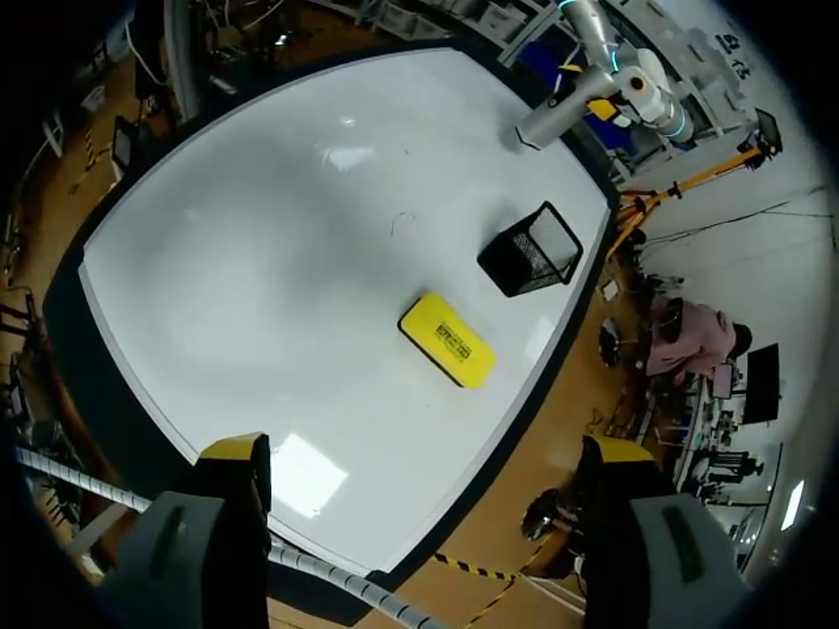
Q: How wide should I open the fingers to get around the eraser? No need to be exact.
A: 5 cm.
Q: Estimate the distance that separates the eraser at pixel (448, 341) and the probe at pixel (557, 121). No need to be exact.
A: 34 cm.
